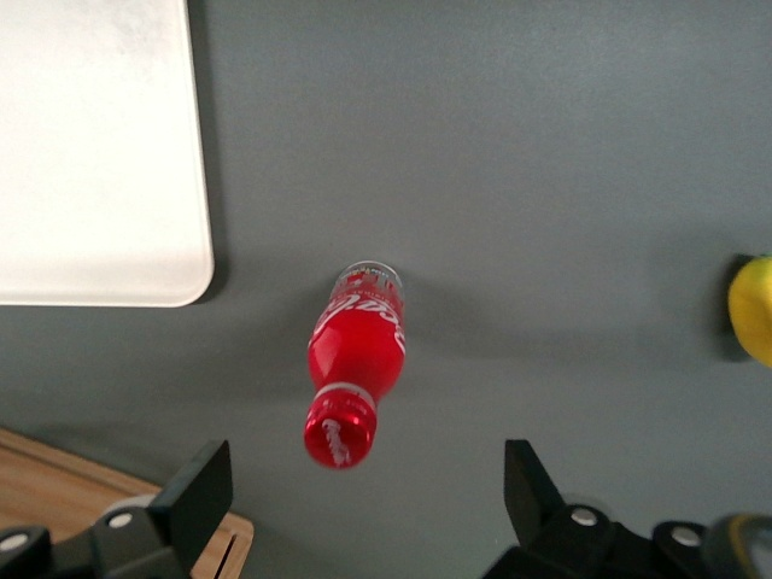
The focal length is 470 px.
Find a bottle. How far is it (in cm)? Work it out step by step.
Pixel: (357, 338)
Edges: (308, 349), (396, 379)
Apparent size = √((396 - 308)² + (379 - 349)²) = 93 px
Actual size ≈ 4.6 cm
Depth = focal length · actual size / apparent size = 470 · 4.6 / 93 = 23.2 cm
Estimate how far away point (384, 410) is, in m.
0.38
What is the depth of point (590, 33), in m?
0.29
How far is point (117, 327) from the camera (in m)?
0.35
